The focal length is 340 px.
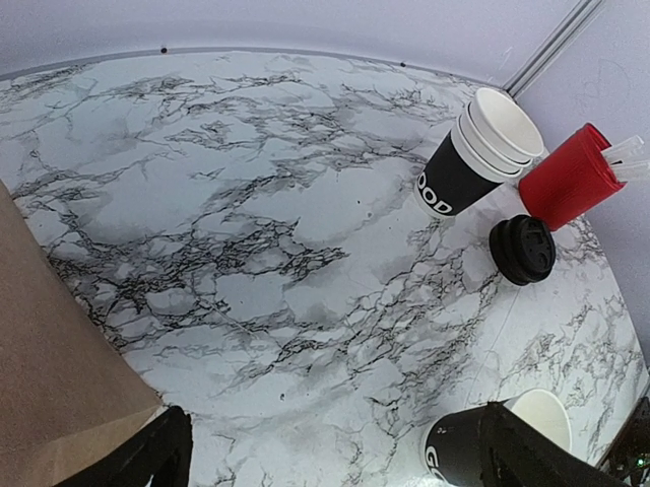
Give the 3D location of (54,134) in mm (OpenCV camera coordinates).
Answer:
(-292, -122, 267)

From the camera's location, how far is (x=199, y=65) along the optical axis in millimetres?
373

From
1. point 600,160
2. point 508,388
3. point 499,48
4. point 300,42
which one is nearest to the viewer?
point 508,388

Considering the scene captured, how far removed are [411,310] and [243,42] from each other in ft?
1.432

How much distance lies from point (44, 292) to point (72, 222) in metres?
0.096

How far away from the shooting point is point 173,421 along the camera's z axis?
83 millimetres

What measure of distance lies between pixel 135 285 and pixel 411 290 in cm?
25.3

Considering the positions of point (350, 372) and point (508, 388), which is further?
point (508, 388)

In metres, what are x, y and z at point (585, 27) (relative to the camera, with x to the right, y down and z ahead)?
(0.555, -0.486, 0.496)

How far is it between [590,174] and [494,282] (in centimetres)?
21.2

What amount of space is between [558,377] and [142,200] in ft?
1.681

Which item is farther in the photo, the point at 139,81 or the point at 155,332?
the point at 139,81

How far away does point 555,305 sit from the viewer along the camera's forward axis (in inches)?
15.98

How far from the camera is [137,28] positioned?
343 millimetres

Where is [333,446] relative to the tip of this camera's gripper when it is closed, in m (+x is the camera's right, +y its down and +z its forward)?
(0.001, 0.103, 0.150)

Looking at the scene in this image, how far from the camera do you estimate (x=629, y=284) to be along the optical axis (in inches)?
20.13

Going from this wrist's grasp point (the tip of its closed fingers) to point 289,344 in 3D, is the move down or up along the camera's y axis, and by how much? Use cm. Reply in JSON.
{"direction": "down", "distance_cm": 2.3}

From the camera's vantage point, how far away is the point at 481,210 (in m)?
0.427

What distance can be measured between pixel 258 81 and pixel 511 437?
0.435 m

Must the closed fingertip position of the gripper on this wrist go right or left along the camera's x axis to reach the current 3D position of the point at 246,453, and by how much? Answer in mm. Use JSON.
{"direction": "left", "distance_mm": 64}

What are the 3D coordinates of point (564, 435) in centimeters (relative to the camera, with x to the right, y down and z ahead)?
(17.7, 14.1, 19.2)

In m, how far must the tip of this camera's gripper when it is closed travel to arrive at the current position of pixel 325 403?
0.178

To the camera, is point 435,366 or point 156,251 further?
point 435,366

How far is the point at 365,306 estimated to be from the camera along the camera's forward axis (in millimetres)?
307

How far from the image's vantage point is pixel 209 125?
13.27 inches

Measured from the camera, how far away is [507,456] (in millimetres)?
73

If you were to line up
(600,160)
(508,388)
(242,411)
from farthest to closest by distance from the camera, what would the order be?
(600,160) → (508,388) → (242,411)
